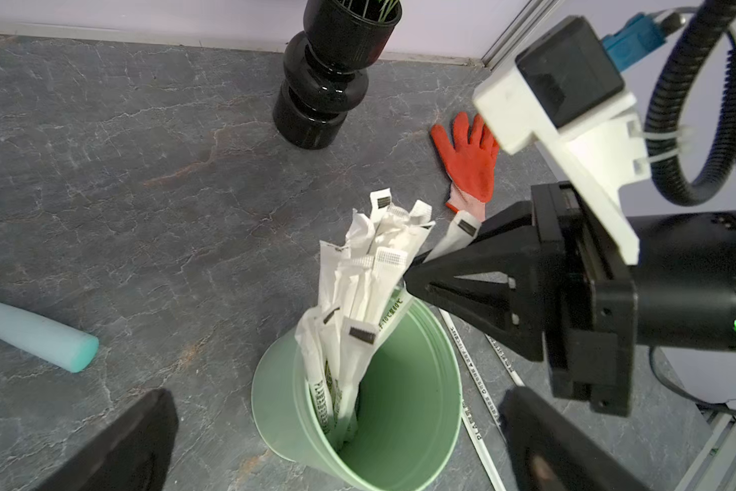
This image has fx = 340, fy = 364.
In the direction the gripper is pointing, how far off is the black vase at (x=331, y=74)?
12.4 in
